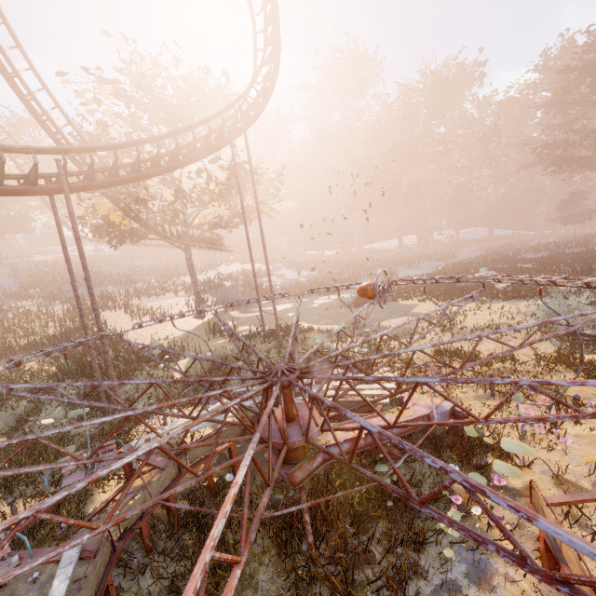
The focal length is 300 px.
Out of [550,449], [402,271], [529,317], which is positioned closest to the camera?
[550,449]

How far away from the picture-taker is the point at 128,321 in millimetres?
25438

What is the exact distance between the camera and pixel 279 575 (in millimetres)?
4883

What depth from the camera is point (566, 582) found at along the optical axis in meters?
1.40

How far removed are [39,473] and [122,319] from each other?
61.3ft

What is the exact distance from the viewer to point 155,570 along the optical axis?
5148mm

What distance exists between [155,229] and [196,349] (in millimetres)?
10210

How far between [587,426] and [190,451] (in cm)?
925

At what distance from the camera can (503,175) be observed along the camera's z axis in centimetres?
6844

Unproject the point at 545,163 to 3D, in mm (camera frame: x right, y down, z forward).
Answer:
(34847, -18966, 42000)

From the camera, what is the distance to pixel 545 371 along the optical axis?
10.1 m

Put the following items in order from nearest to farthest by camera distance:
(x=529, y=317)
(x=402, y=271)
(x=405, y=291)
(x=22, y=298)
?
(x=529, y=317) < (x=405, y=291) < (x=22, y=298) < (x=402, y=271)

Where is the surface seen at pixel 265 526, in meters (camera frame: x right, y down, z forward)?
(-0.63, 4.48, 5.84)

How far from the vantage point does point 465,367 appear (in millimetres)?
4352

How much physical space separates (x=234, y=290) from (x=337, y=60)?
49.6m

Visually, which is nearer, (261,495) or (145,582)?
(145,582)

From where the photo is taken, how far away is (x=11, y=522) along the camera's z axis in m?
2.05

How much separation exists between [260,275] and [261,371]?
3749 cm

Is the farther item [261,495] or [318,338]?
[318,338]

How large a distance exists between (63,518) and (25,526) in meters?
5.90

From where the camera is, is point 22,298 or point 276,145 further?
point 276,145

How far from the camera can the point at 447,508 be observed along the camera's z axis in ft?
17.5

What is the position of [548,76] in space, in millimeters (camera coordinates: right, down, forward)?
(45519, -40264, 54250)
